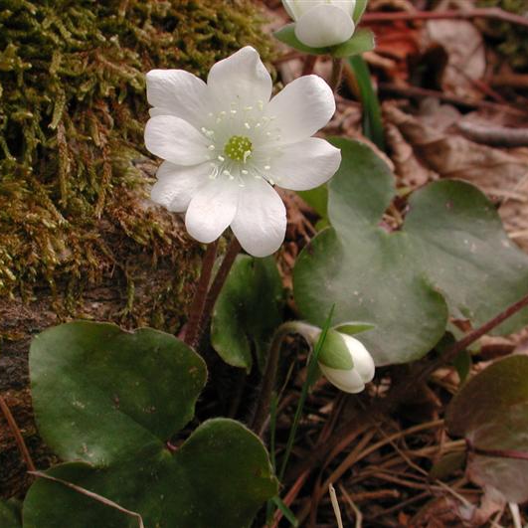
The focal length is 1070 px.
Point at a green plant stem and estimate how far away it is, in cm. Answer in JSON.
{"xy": [303, 394], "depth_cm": 13.9}
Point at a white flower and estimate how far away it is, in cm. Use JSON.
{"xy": [238, 148], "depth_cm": 13.4}
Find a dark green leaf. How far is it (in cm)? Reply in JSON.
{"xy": [110, 389], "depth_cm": 13.3}
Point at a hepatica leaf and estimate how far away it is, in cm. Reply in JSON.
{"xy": [409, 261], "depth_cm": 15.6}
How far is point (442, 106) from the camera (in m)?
0.23
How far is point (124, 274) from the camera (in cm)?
14.4
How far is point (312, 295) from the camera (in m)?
0.15
